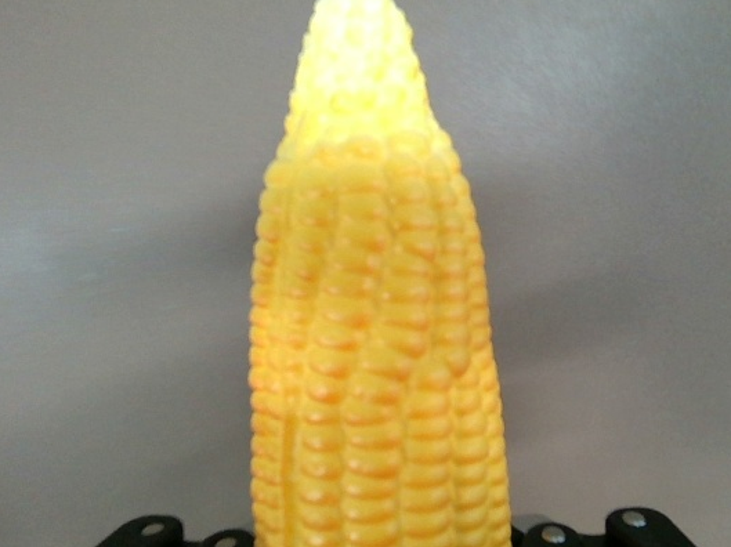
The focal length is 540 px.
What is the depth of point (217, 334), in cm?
22.4
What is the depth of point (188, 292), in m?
0.220
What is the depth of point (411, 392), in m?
0.092
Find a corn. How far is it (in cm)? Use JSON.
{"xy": [382, 504], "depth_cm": 9.1}
